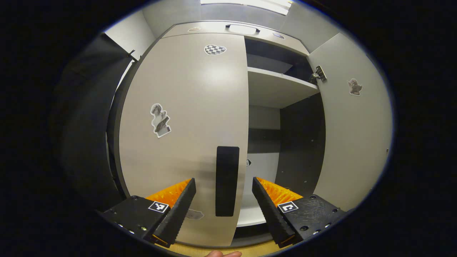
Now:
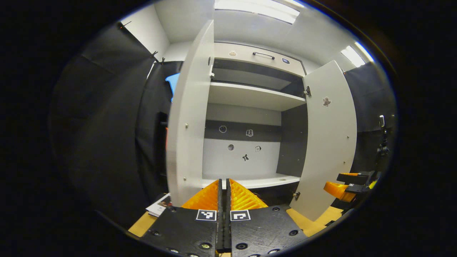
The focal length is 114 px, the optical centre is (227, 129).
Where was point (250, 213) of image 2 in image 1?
on the gripper
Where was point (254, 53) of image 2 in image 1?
[228, 25]
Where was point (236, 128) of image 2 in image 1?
hidden
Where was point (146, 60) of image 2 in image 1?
[122, 60]
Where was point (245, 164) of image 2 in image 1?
hidden
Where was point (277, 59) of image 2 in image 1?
[266, 33]
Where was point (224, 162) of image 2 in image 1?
hidden
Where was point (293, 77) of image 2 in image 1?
[293, 58]
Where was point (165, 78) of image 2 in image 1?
hidden
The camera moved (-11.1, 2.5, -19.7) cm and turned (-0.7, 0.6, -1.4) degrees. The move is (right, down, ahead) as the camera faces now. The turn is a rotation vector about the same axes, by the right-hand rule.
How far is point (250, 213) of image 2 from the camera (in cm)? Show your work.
Match in image 1: it moves with the camera, so can't triangulate
Estimated depth ≈ 6.3 cm
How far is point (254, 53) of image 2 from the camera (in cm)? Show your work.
Match in image 1: (228, 25)
Lens distortion: too large to triangulate
Estimated depth ≈ 39.3 cm
